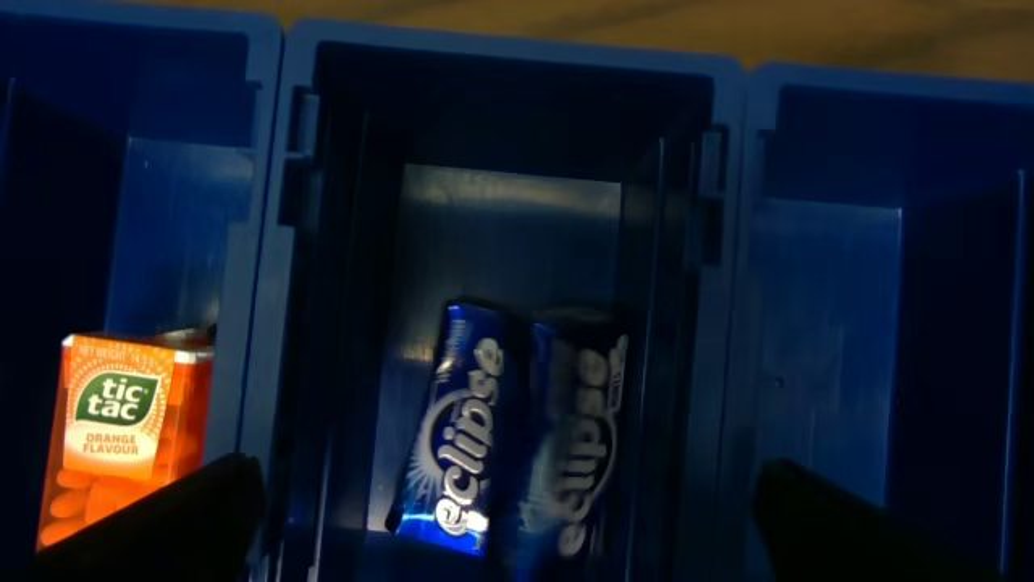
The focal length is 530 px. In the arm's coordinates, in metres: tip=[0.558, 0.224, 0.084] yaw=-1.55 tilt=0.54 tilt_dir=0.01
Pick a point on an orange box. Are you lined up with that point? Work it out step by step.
Orange box: pixel (131, 411)
Spot straight below the gripper: (516, 405)
Gap right in the picture ≈ -0.104 m
Gap up in the picture ≈ -0.001 m
Picture right, in the arm's axes = (cos(yaw), sin(yaw)) = (cos(-1.55), sin(-1.55)) = (0.021, -1.000)
Picture up, in the arm's axes = (-sin(yaw), cos(yaw)) = (1.000, 0.021)
Move = gap right × picture right + gap up × picture up = -0.104 × (0.021, -1.000) + (-0.001) × (1.000, 0.021) = (-0.003, 0.104) m
New position = tip + move = (0.558, 0.224) + (-0.003, 0.104) = (0.555, 0.328) m
Length of the move = √((-0.003)² + 0.104²) = 0.104 m
Lined up (within 0.02 m)? 0.104 ≥ 0.02, so no
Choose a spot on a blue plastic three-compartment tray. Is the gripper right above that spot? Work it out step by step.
Blue plastic three-compartment tray: pixel (781, 207)
Spot straight below the gripper: (516, 405)
Gap right in the picture ≈ 0.094 m
Gap up in the picture ≈ 0.068 m
Picture right, in the arm's axes = (cos(yaw), sin(yaw)) = (cos(-1.55), sin(-1.55)) = (0.021, -1.000)
Picture up, in the arm's axes = (-sin(yaw), cos(yaw)) = (1.000, 0.021)
Move = gap right × picture right + gap up × picture up = 0.094 × (0.021, -1.000) + 0.068 × (1.000, 0.021) = (0.070, -0.093) m
New position = tip + move = (0.558, 0.224) + (0.070, -0.093) = (0.628, 0.131) m
Length of the move = √(0.070² + (-0.093)²) = 0.116 m
Lined up (within 0.02 m)? 0.116 ≥ 0.02, so no
